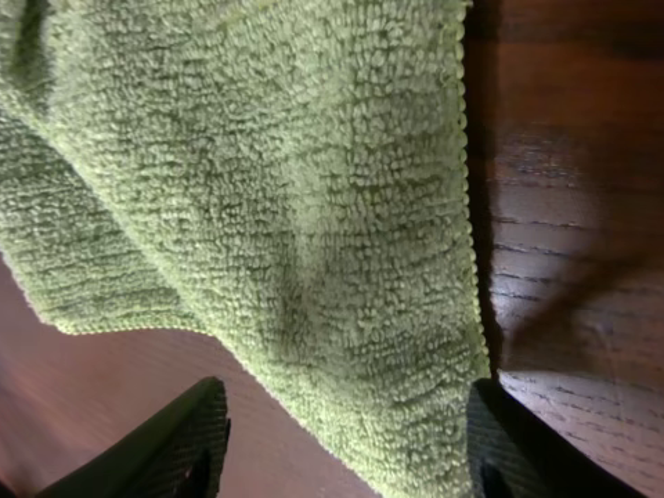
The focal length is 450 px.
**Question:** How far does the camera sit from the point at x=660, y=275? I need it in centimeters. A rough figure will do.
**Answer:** Along the camera's viewing axis, the point at x=660, y=275 is 8 cm out.

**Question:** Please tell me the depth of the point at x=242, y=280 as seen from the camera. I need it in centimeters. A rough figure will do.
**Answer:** The point at x=242, y=280 is at a depth of 10 cm.

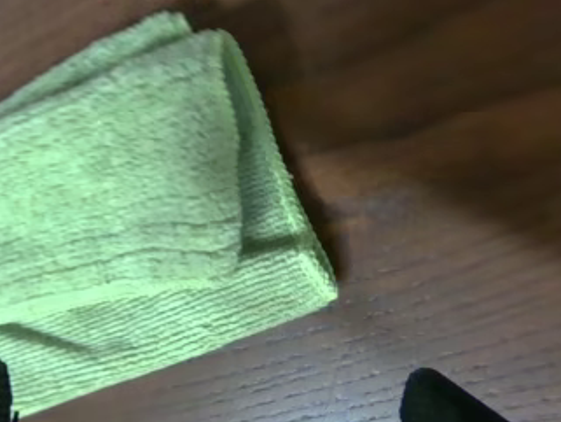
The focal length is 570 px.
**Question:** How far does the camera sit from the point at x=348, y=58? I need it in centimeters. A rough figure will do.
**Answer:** Along the camera's viewing axis, the point at x=348, y=58 is 17 cm out.

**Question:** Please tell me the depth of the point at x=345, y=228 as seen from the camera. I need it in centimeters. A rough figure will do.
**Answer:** The point at x=345, y=228 is at a depth of 17 cm.

